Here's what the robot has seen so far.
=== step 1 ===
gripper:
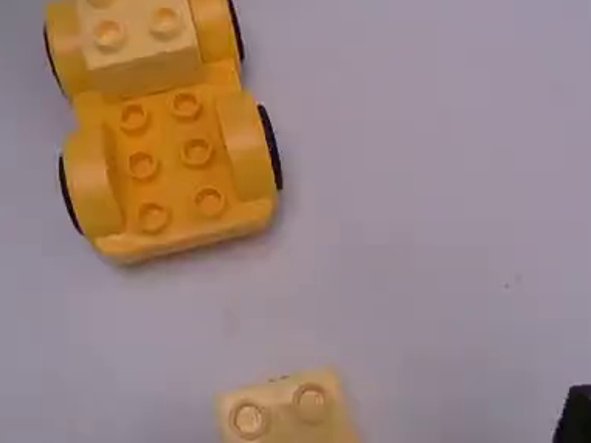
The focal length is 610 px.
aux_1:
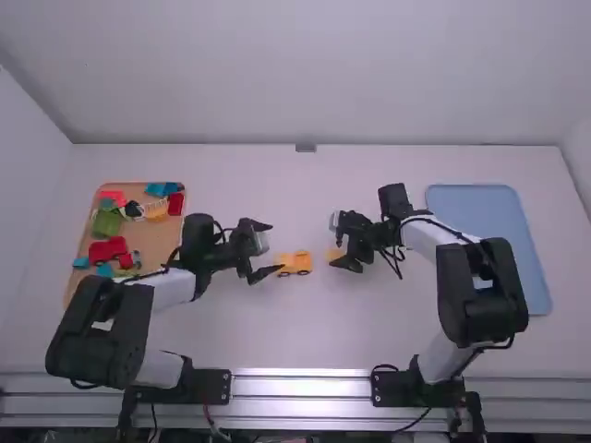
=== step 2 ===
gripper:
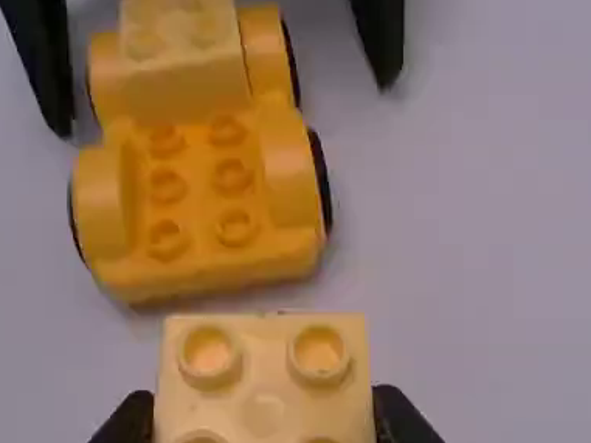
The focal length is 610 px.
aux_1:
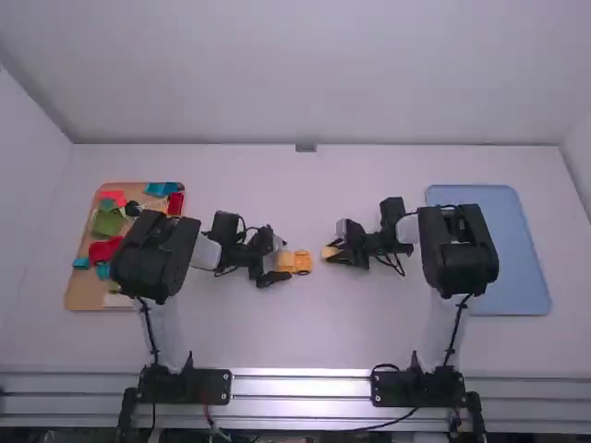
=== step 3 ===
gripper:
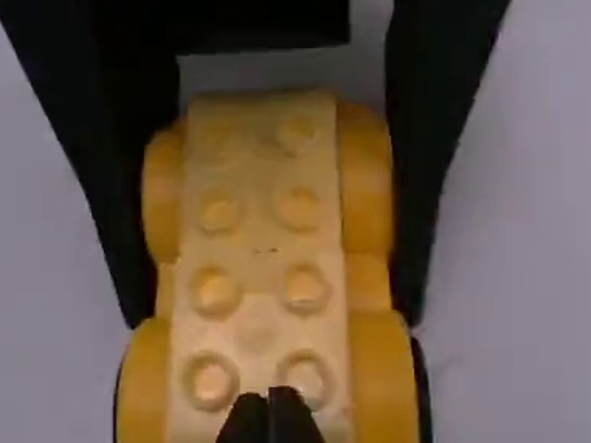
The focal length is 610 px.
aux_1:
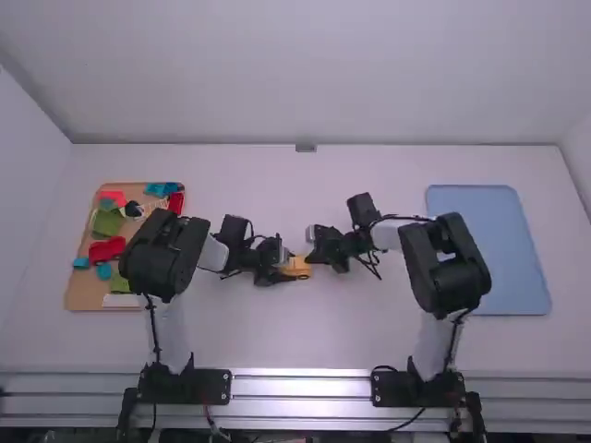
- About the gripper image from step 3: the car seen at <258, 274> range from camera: 12 cm
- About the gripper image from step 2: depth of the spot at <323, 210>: 14 cm
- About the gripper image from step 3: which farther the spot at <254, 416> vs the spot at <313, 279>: the spot at <313, 279>
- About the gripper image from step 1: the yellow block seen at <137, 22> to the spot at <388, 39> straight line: 9 cm
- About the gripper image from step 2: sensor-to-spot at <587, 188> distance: 16 cm
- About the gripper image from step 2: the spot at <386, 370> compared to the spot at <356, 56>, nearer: the spot at <386, 370>
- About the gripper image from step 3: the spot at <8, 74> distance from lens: 20 cm
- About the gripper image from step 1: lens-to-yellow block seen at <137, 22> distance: 17 cm
